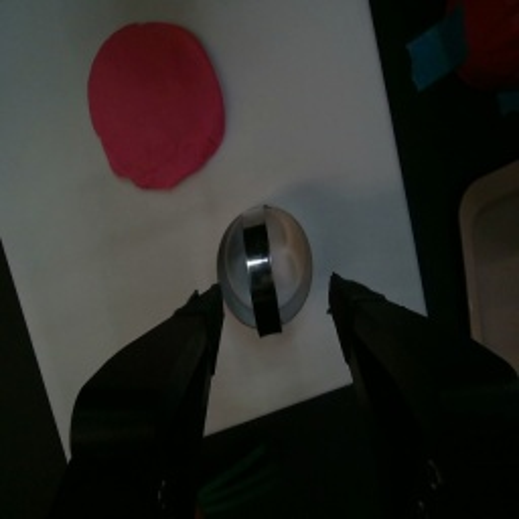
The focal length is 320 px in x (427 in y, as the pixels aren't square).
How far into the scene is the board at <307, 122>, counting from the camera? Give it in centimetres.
20.4 centimetres
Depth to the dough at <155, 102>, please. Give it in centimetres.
20.1 centimetres
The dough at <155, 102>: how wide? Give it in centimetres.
8.2 centimetres
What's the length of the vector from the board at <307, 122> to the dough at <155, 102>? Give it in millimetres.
98 millimetres
